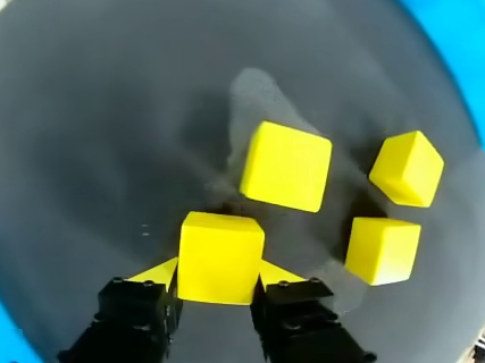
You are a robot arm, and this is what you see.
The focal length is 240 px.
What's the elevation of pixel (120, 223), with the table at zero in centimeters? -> 0.0 cm
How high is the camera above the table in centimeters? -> 11.8 cm
